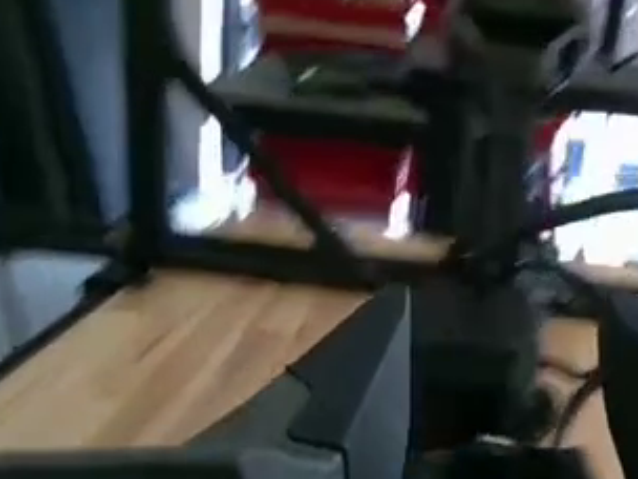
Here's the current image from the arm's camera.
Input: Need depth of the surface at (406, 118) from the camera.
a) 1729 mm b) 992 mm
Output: b
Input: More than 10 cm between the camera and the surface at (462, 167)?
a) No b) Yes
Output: b
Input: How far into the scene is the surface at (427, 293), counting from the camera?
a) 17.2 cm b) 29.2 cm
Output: b
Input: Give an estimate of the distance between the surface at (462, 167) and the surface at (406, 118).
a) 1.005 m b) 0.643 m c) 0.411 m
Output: b
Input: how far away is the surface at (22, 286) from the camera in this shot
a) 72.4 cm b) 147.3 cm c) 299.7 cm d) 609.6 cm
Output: a
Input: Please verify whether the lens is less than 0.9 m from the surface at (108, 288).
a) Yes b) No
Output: a
